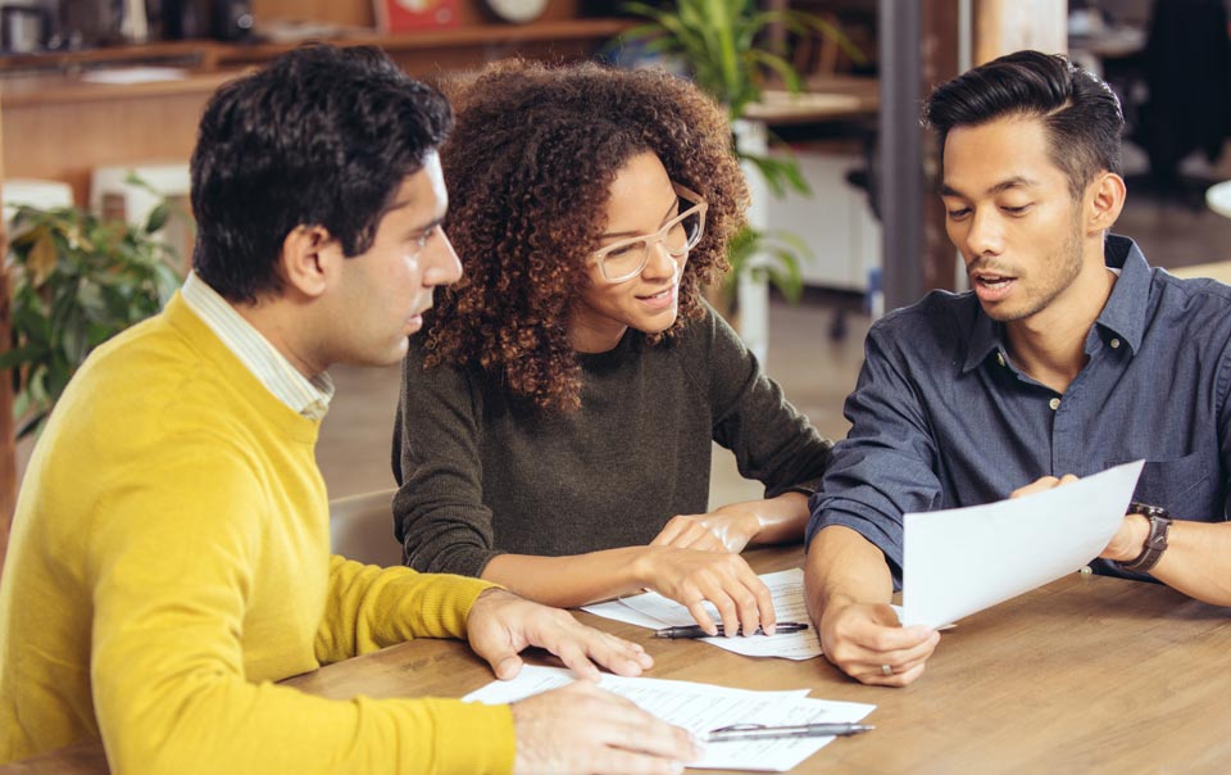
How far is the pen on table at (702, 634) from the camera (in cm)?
244.3
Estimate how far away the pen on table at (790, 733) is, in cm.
221.1
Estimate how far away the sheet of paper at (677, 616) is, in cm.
251.8
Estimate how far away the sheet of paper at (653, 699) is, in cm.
227.1
